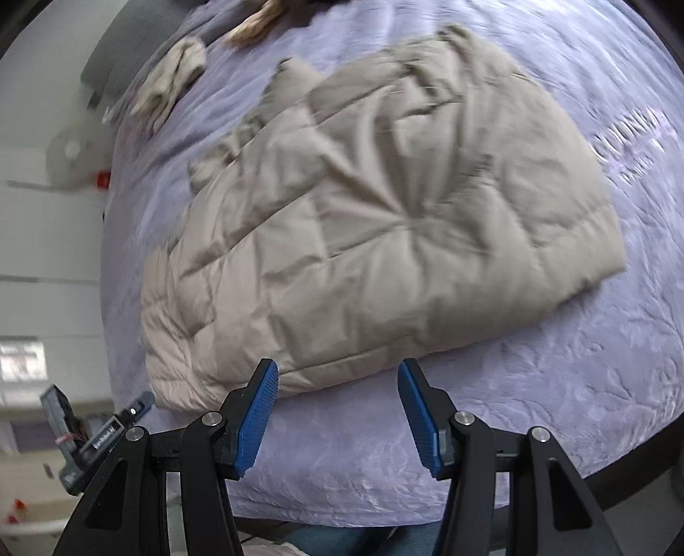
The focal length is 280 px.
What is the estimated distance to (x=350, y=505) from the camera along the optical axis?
0.203 metres

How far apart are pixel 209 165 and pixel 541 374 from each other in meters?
0.483

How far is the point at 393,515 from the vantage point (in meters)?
0.182

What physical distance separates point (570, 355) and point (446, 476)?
18.9 centimetres

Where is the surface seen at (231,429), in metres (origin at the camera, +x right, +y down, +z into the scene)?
(-0.034, 0.046, 0.071)

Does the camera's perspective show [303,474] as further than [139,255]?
No

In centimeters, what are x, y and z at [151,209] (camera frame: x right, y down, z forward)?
(-51.1, -19.5, 60.2)

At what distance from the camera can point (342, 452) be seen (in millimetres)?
228

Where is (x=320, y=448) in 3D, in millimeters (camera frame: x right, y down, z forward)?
(-21, 170, 238)

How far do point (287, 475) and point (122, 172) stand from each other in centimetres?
132.1

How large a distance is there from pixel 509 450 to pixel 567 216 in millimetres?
164

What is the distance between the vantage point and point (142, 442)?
0.187 feet

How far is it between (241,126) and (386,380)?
374mm

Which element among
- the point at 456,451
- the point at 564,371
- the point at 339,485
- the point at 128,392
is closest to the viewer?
the point at 456,451

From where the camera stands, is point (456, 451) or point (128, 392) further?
point (128, 392)

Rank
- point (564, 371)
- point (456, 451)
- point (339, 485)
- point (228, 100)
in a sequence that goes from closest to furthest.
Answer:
point (456, 451)
point (564, 371)
point (339, 485)
point (228, 100)

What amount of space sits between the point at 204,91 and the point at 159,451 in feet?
2.772

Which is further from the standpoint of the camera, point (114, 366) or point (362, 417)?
point (114, 366)

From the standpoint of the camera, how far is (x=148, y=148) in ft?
2.398

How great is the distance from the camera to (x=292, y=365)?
22.4 centimetres

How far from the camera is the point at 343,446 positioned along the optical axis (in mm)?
229

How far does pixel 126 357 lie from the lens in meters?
0.615

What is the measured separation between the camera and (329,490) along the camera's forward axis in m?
0.219
